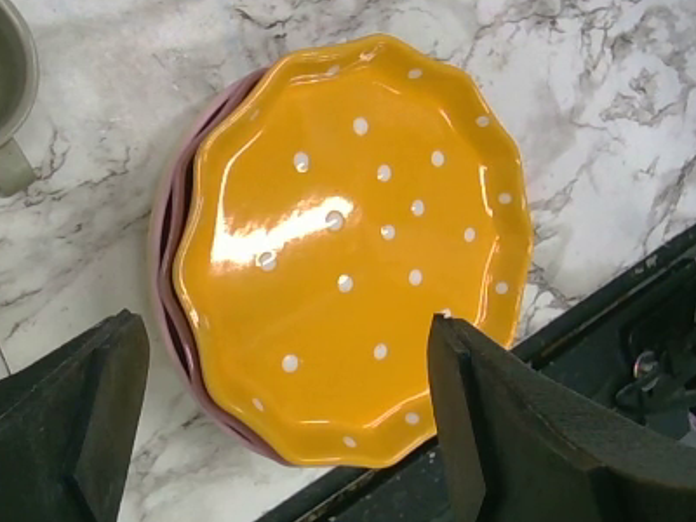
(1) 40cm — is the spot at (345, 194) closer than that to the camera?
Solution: yes
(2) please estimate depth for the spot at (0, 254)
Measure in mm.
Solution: roughly 281mm
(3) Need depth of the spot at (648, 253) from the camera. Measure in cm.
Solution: roughly 52.7cm
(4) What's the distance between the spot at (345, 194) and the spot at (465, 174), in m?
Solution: roughly 0.075m
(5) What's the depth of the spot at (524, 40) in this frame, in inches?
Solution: roughly 17.4in
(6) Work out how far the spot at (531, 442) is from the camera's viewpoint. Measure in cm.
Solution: roughly 8.3cm
